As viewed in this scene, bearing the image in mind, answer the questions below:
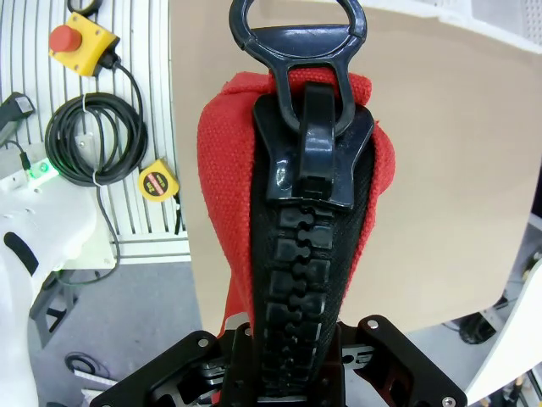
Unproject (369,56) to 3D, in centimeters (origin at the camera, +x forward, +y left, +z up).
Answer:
(31.0, -11.2, 17.5)

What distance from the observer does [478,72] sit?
327mm

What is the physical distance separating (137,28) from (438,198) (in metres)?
0.509

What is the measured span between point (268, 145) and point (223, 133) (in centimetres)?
1.3

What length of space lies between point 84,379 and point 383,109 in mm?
2411

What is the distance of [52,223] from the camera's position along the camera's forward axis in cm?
34.7

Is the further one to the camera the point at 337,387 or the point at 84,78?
the point at 84,78

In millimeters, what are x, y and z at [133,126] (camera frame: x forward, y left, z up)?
(410, 201, 121)

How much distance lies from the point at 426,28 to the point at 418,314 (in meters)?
0.453

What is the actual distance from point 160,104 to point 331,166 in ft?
1.416

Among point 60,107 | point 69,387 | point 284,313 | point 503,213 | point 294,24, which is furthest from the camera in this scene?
point 69,387

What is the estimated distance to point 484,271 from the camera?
1.546ft

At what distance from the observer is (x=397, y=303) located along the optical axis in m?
0.462

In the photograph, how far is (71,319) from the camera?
147.3 centimetres

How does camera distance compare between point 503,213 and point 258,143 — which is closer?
point 258,143

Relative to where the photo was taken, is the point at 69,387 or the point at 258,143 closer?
the point at 258,143

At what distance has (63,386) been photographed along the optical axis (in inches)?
67.94

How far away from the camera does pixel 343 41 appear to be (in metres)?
0.076

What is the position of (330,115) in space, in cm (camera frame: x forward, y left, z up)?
(7.0, -1.4, 2.2)

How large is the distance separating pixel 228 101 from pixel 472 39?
0.413 metres

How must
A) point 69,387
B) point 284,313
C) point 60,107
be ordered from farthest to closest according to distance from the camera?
point 69,387, point 60,107, point 284,313

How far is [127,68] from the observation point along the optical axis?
0.399 meters

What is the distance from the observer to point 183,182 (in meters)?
0.344
